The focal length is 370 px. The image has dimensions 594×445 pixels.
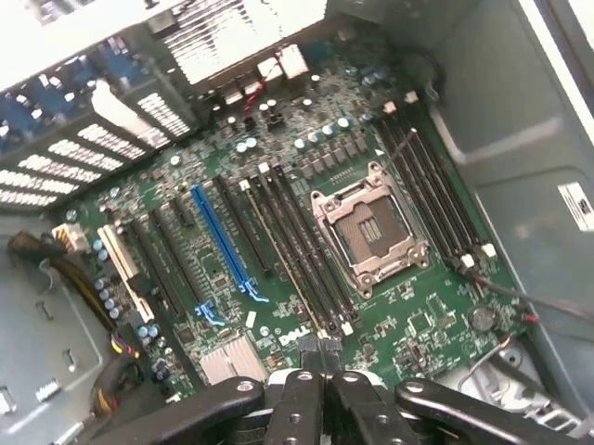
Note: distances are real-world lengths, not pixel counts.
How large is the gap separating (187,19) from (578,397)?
418 mm

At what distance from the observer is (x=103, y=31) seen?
0.535 feet

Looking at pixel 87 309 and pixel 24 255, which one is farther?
pixel 87 309

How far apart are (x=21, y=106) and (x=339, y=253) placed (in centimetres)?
23.5

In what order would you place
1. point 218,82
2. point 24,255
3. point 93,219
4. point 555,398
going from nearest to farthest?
point 24,255, point 218,82, point 93,219, point 555,398

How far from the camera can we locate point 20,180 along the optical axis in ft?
0.78

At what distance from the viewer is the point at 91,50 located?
0.549 feet

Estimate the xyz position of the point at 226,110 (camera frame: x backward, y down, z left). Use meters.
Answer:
(-0.312, -0.100, 0.059)

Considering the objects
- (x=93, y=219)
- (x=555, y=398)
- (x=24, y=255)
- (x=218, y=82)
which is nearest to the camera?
(x=24, y=255)

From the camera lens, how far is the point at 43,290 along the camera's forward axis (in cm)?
25.9

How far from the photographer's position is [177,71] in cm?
24.8

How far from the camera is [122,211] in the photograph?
311mm

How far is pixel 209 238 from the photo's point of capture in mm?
313

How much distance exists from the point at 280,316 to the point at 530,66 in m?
0.25

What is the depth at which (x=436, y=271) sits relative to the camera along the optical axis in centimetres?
31.8

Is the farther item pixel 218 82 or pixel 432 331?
pixel 432 331

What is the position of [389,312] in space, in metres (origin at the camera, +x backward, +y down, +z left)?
(-0.316, 0.074, -0.081)

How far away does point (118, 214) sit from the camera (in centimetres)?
31.1

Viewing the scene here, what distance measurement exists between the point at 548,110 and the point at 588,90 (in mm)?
30

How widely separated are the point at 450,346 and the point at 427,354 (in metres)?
0.02

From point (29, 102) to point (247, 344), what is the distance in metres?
0.22

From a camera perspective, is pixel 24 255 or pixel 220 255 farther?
pixel 220 255

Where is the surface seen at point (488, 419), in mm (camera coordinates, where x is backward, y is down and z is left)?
(-85, 45, -45)
